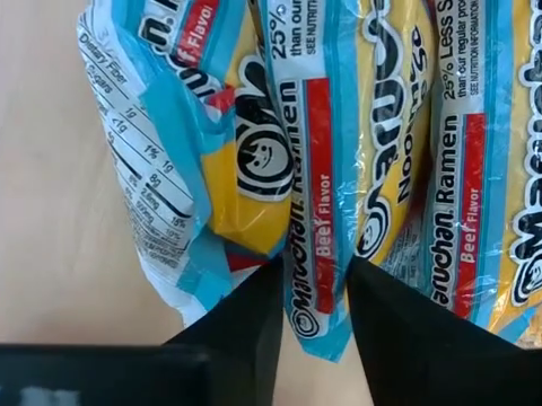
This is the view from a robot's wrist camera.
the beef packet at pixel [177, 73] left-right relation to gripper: left
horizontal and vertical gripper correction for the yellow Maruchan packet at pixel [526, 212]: right: 6.4 cm / up: 1.6 cm
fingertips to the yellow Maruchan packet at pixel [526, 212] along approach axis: 0.6 cm
